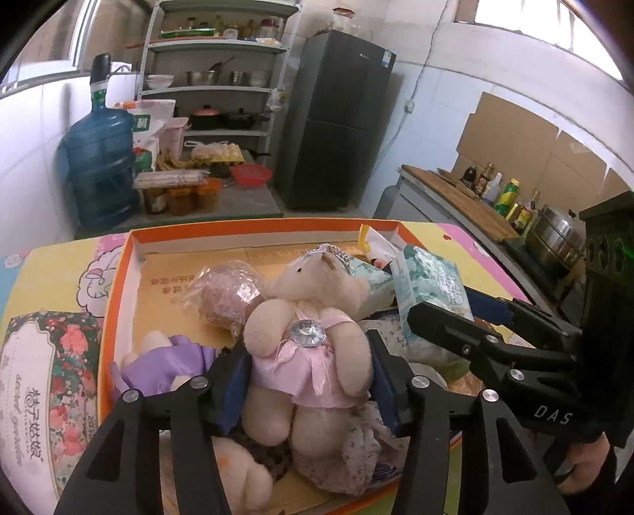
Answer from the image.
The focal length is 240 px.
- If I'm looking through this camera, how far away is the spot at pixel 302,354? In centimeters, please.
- 9.5 cm
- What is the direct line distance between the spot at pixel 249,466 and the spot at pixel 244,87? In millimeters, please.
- 1952 mm
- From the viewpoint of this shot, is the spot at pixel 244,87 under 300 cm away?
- Yes
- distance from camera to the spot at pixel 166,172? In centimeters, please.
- 69.5 cm
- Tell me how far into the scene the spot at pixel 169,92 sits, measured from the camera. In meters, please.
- 1.159 m
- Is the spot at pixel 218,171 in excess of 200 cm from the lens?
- No
